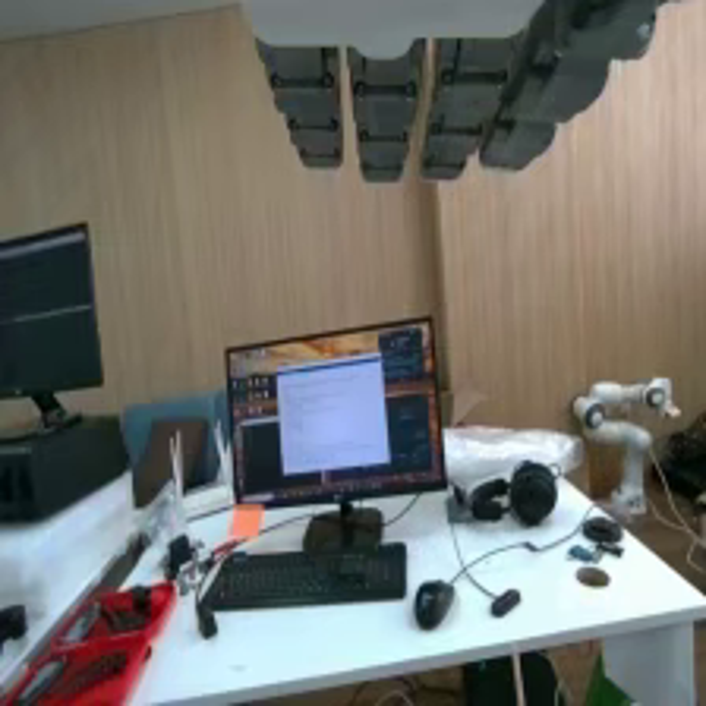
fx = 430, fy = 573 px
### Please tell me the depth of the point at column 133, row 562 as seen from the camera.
Roughly 1.25 m

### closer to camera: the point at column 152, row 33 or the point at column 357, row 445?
The point at column 357, row 445

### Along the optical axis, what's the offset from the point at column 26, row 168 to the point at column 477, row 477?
Roughly -1.52 m

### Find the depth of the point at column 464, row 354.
Roughly 2.59 m

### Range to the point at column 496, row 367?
Roughly 2.61 m

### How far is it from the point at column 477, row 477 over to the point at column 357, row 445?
Roughly 0.33 m

